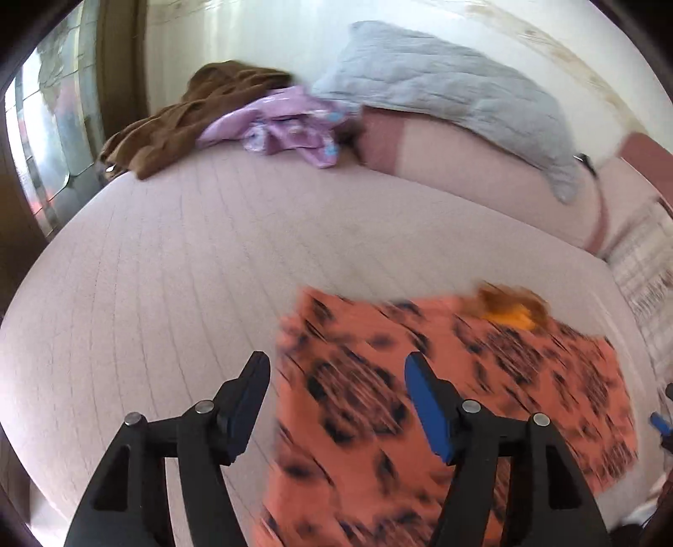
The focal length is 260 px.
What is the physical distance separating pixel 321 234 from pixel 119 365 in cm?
27.5

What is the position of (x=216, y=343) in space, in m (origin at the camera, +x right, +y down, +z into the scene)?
(-0.105, 0.047, 0.208)

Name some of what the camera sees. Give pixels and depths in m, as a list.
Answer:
- orange garment (389, 445): 0.153 m
- bed (168, 274): 0.248 m

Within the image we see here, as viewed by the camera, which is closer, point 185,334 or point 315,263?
point 185,334

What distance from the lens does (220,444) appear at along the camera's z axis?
6.2cm

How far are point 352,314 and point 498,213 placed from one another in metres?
0.460

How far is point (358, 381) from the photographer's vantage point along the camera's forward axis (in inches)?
7.23

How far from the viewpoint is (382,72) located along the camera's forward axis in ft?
1.111

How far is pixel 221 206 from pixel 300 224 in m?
0.124

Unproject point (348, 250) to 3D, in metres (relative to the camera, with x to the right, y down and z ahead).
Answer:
(0.015, -0.047, 0.308)

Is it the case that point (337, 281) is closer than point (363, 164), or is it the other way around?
point (337, 281)

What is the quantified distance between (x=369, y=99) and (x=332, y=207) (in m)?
0.241

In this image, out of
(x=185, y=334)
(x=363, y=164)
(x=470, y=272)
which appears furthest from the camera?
(x=363, y=164)

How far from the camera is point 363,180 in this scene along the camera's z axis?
1.448ft

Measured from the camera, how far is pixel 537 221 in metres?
0.478

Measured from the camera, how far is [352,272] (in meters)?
0.285

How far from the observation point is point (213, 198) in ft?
1.138

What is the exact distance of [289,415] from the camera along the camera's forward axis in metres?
0.155
